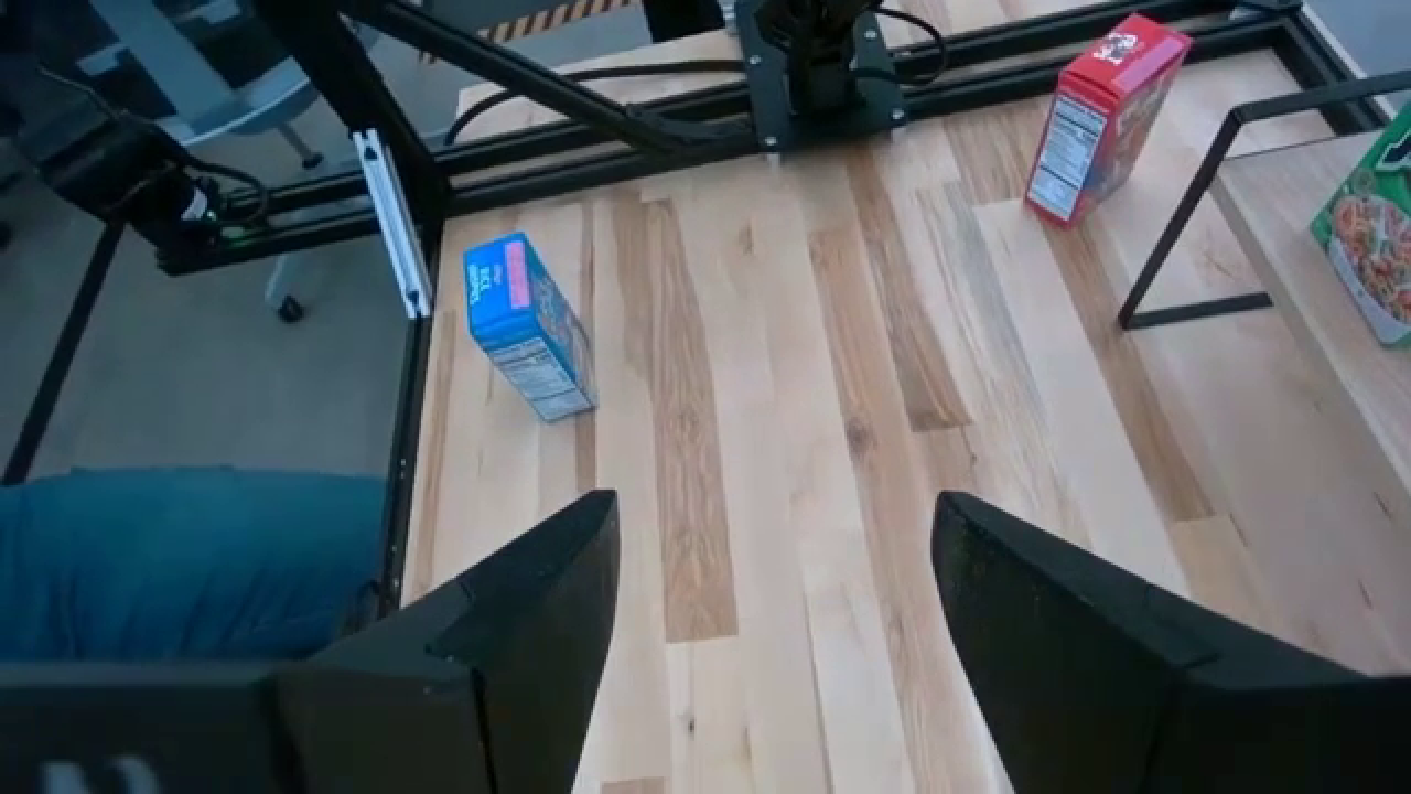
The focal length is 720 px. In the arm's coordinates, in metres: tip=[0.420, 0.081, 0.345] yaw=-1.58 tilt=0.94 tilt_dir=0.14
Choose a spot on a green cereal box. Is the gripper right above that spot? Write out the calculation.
Green cereal box: at (1363, 219)
Spot straight below the gripper: (865, 762)
Offset right in the image ~ 0.239 m
Offset up in the image ~ 0.188 m
Image right, in the arm's axes = (cos(yaw), sin(yaw)) = (cos(-1.58), sin(-1.58)) = (-0.009, -1.000)
Image up, in the arm's axes = (-sin(yaw), cos(yaw)) = (1.000, -0.009)
Move = offset right * image right + offset up * image up = 0.239 * (-0.009, -1.000) + 0.188 * (1.000, -0.009) = (0.186, -0.241) m
Target = tip + move = (0.420, 0.081) + (0.186, -0.241) = (0.606, -0.160) m
Length of the move = sqrt(0.186**2 + (-0.241)**2) = 0.304 m
Lined up (within 0.02 m)? 0.304 >= 0.02, so no
